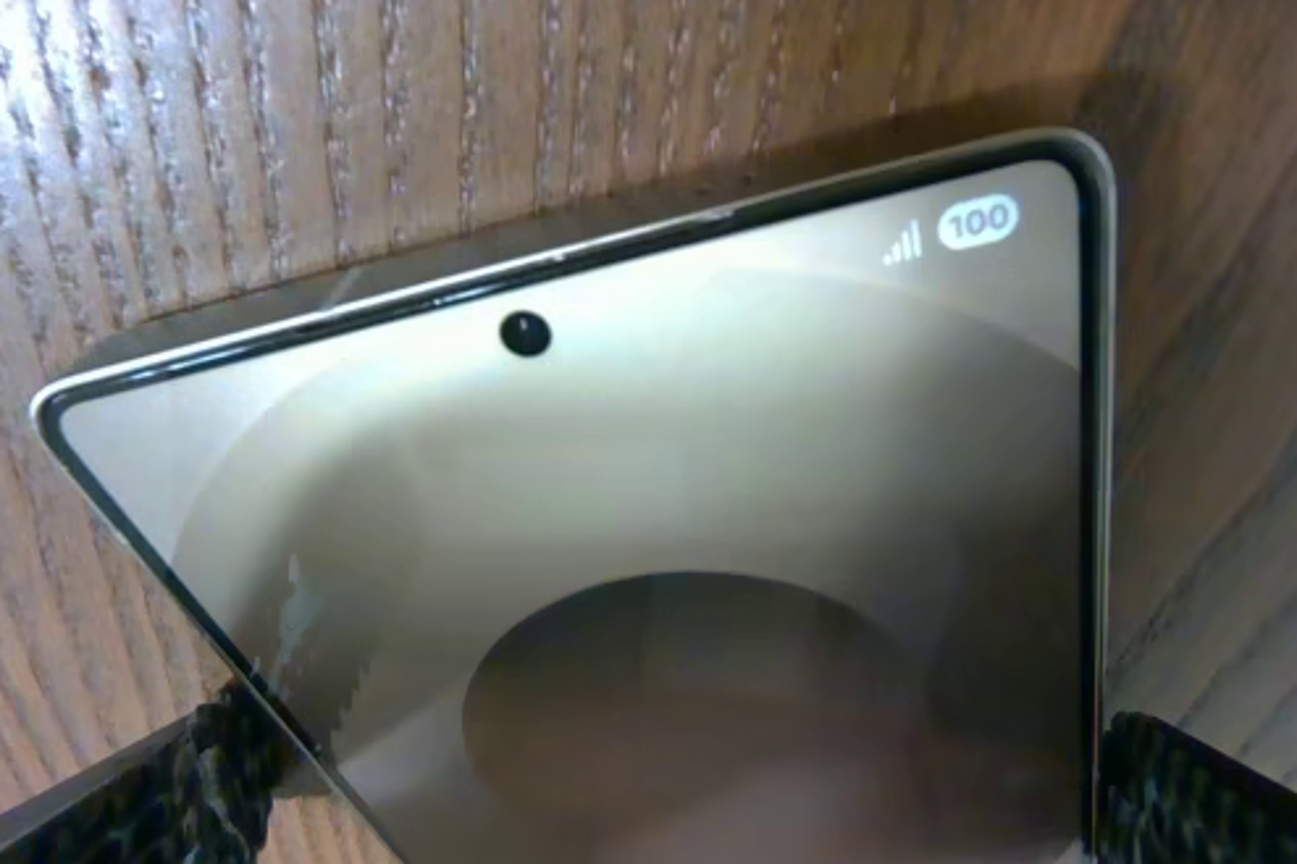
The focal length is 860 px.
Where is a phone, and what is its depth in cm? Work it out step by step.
Location: (610, 500)
Edge pixels: (122, 535), (1107, 530)
Apparent span = √((1107 − 122)² + (535 − 530)²) = 985 px
Actual span ≈ 8.7 cm
Depth = focal length × actual span ÷ apparent span = 860 × 8.7 ÷ 985 = 7.6 cm
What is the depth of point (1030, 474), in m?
0.071
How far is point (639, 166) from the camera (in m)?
0.062
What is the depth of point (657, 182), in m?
0.063
